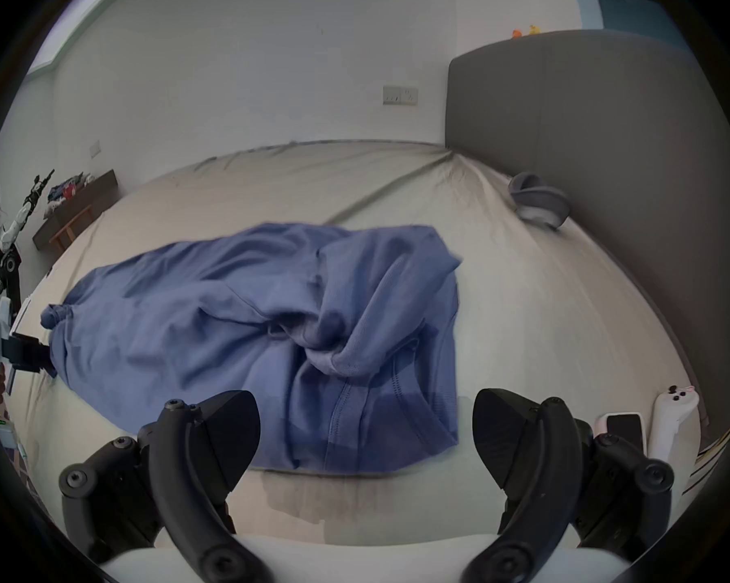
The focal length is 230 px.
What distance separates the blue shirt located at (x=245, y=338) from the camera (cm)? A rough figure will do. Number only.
21

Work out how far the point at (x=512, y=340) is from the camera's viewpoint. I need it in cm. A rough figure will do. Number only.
18

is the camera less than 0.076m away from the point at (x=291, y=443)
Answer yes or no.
no

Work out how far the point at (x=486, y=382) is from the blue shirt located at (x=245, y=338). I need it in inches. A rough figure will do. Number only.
9

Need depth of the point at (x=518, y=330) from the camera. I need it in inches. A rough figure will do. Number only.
7

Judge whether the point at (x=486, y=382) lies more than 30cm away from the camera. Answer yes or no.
no

